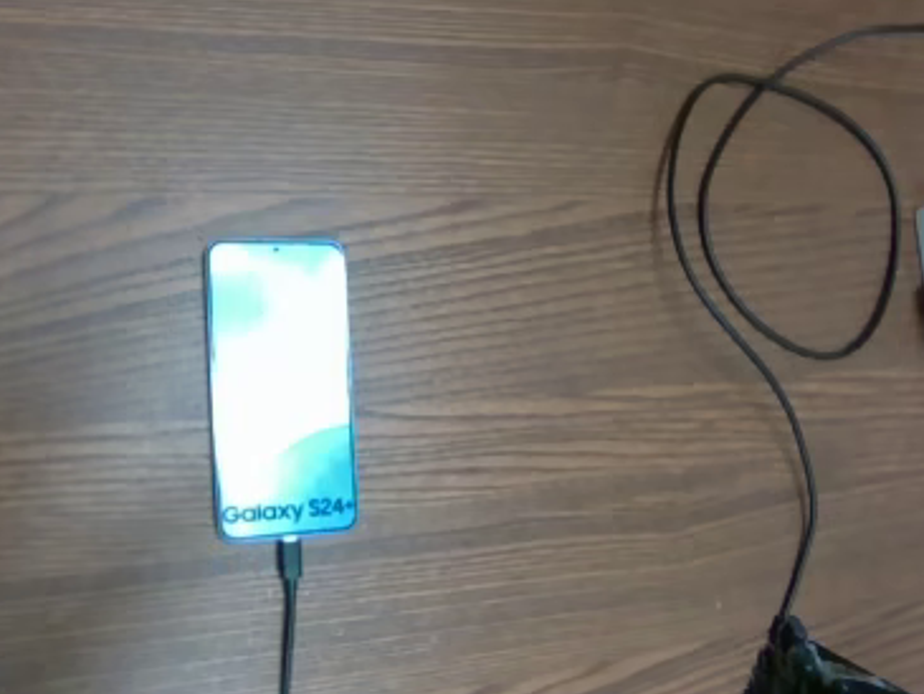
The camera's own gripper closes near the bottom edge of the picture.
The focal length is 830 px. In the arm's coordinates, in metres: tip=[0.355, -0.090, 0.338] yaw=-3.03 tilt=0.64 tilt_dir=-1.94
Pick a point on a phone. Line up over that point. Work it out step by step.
Phone: pixel (287, 388)
Going straight down, the gripper lands at: (150, 512)
Offset right in the picture ~ 0.069 m
Offset up in the picture ~ 0.067 m
Picture right, in the arm's axes = (cos(yaw), sin(yaw)) = (cos(-3.03), sin(-3.03)) = (-0.994, -0.111)
Picture up, in the arm's axes = (-sin(yaw), cos(yaw)) = (0.111, -0.994)
Move = offset right * picture right + offset up * picture up = 0.069 * (-0.994, -0.111) + 0.067 * (0.111, -0.994) = (-0.061, -0.074) m
New position = tip + move = (0.355, -0.090) + (-0.061, -0.074) = (0.294, -0.164) m
Distance to move = sqrt((-0.061)**2 + (-0.074)**2) = 0.096 m
Lined up before the move (within 0.02 m)? 0.096 >= 0.02, so no
